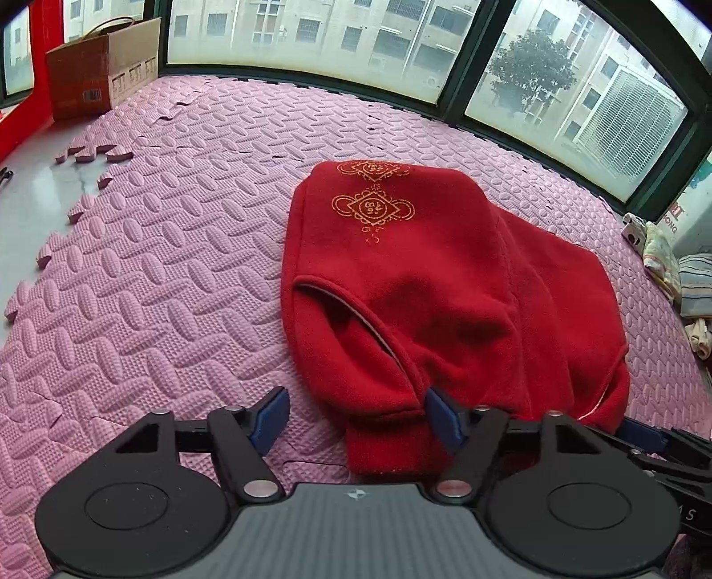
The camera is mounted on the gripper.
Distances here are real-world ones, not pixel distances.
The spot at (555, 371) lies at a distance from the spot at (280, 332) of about 17 cm.
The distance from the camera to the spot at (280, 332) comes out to 20 cm.
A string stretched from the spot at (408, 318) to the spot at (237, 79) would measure 55 cm.
